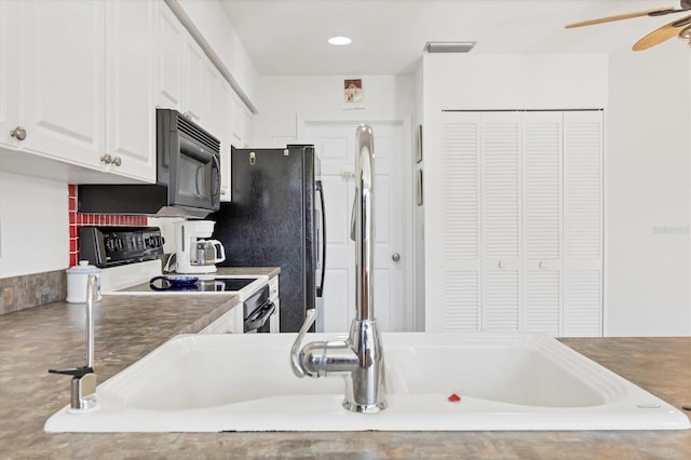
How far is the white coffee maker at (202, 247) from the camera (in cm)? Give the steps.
Edges: (199, 220), (199, 274)
Real size: about 27.9 cm
Apparent size = 274 - 220 = 54 px
Focal length: about 530 px
Distance from the camera = focal length * real size / apparent size = 530 * 27.9 / 54 = 273.8 cm
